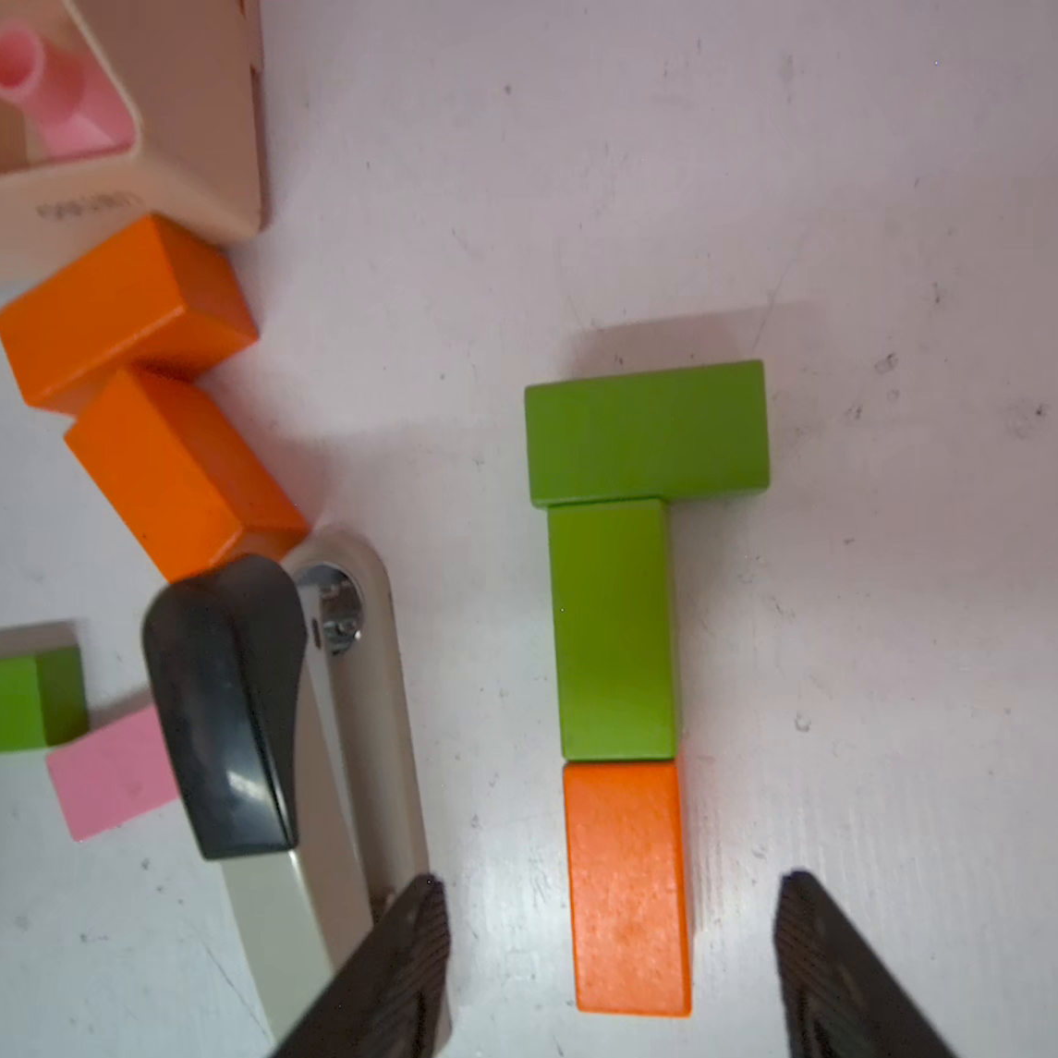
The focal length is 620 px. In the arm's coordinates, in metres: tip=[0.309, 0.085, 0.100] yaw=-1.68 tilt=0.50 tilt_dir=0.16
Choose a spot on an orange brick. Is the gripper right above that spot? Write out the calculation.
Orange brick: at (628, 890)
Where the gripper would land: (659, 776)
Offset right in the image ≈ -0.008 m
Offset up in the image ≈ -0.027 m
Image right, in the arm's axes = (cos(yaw), sin(yaw)) = (cos(-1.68), sin(-1.68)) = (-0.109, -0.994)
Image up, in the arm's axes = (-sin(yaw), cos(yaw)) = (0.994, -0.109)
Move = offset right × image right + offset up × image up = -0.008 × (-0.109, -0.994) + (-0.027) × (0.994, -0.109) = (-0.026, 0.011) m
Goal = tip + move = (0.309, 0.085) + (-0.026, 0.011) = (0.283, 0.096) m
Distance to move = √((-0.026)² + 0.011²) = 0.028 m
Lined up (within 0.02 m)? 0.028 ≥ 0.02, so no
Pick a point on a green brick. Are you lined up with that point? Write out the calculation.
Green brick: at (646, 431)
Where the gripper would land: (659, 776)
Offset right in the image ≈ -0.004 m
Offset up in the image ≈ 0.080 m
Image right, in the arm's axes = (cos(yaw), sin(yaw)) = (cos(-1.68), sin(-1.68)) = (-0.109, -0.994)
Image up, in the arm's axes = (-sin(yaw), cos(yaw)) = (0.994, -0.109)
Move = offset right × image right + offset up × image up = -0.004 × (-0.109, -0.994) + 0.080 × (0.994, -0.109) = (0.080, -0.005) m
Goal = tip + move = (0.309, 0.085) + (0.080, -0.005) = (0.389, 0.080) m
Distance to move = √(0.080² + (-0.005)²) = 0.080 m
Lined up (within 0.02 m)? 0.080 ≥ 0.02, so no
